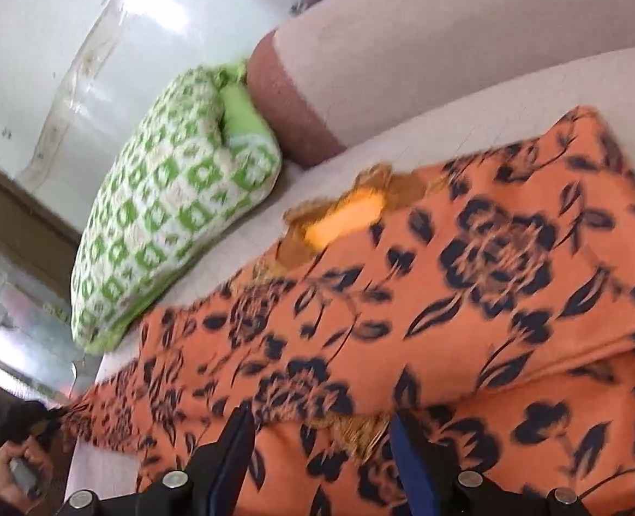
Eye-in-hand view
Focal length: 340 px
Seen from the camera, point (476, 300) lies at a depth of 15.9 cm.
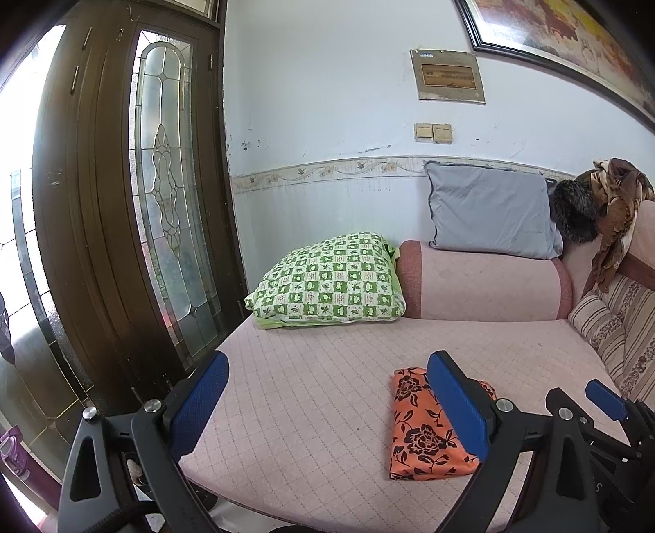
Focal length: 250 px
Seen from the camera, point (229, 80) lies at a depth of 104.0 cm.
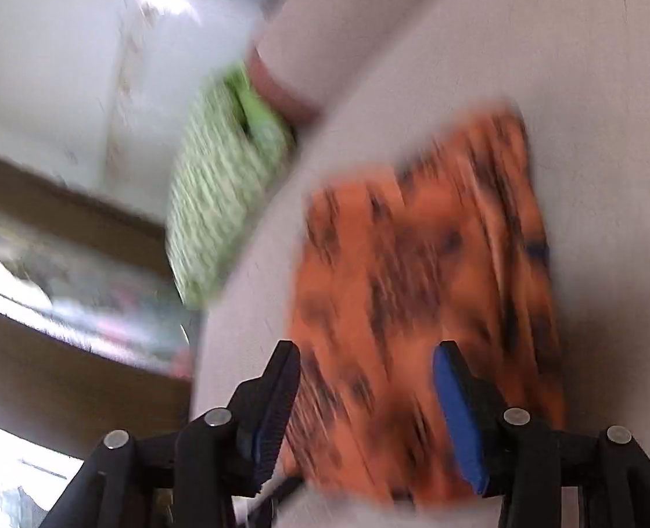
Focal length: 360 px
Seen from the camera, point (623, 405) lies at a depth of 11.1 cm.
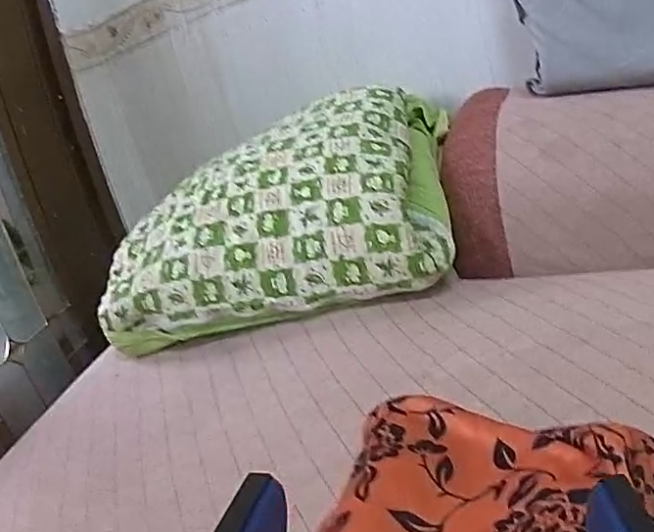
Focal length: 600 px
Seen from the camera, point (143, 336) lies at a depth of 84.9 cm.
